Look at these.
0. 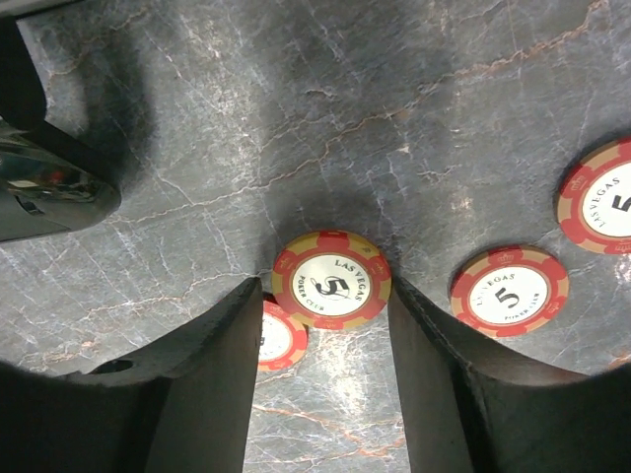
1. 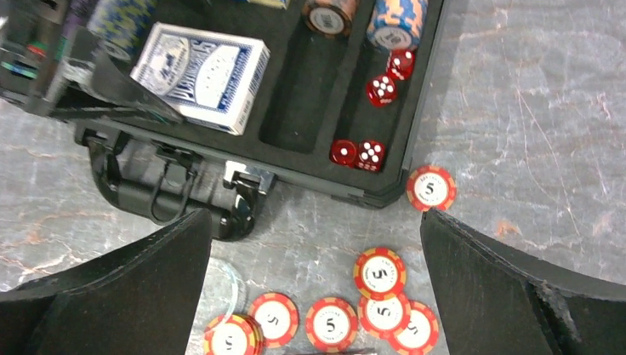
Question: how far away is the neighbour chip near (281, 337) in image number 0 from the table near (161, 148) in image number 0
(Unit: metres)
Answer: 0.082 meters

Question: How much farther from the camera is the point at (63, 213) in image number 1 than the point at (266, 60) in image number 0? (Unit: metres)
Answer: 0.200 meters

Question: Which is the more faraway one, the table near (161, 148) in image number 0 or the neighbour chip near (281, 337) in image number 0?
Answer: the neighbour chip

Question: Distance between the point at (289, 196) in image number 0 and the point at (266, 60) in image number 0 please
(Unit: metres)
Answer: 0.041 meters

